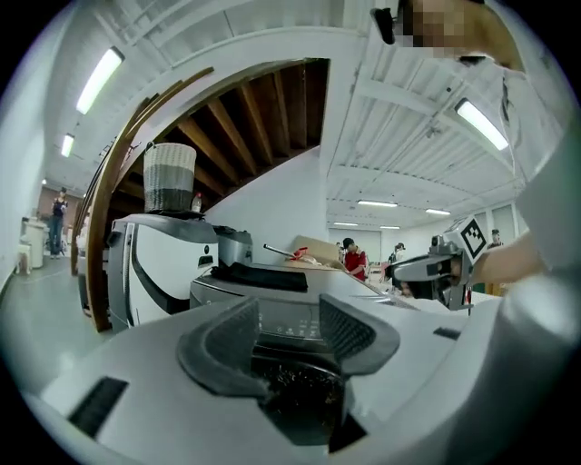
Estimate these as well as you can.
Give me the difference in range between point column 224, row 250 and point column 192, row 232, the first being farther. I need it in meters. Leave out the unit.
0.601
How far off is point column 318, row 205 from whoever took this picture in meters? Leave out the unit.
1.913
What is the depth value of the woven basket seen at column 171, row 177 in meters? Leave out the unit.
0.645
